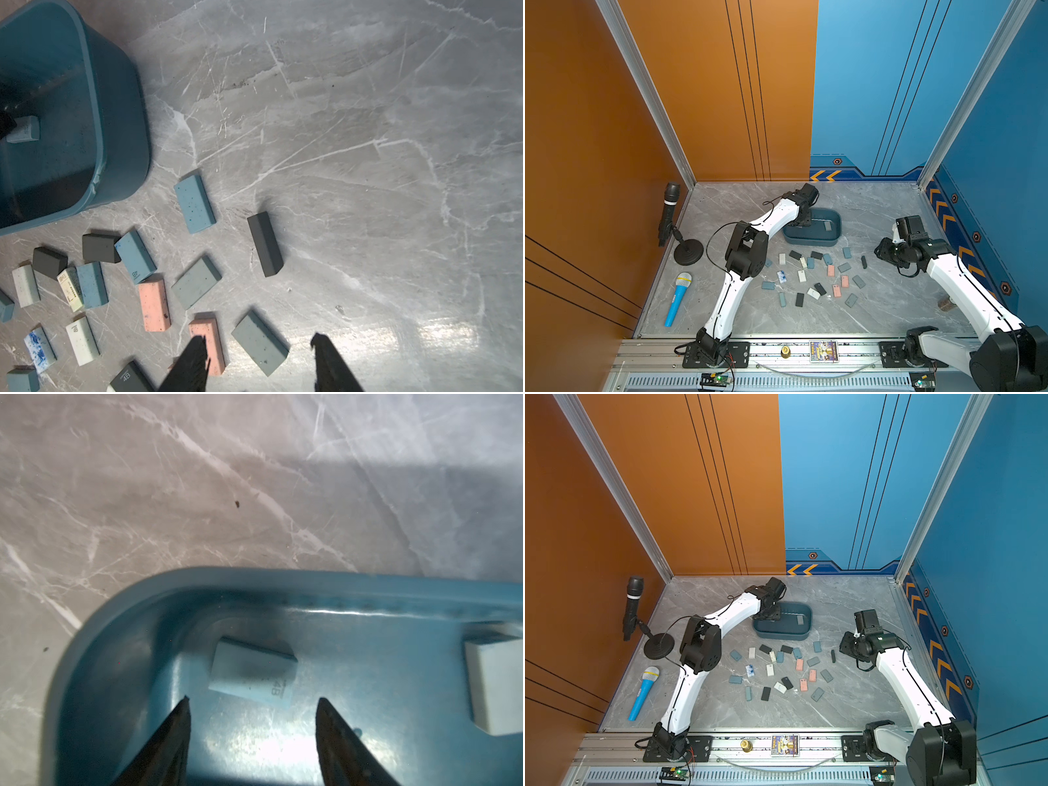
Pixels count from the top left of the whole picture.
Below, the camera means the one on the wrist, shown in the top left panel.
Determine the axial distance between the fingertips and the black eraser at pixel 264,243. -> 10.3 cm.
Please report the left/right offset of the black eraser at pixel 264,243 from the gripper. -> 0.2 cm right.
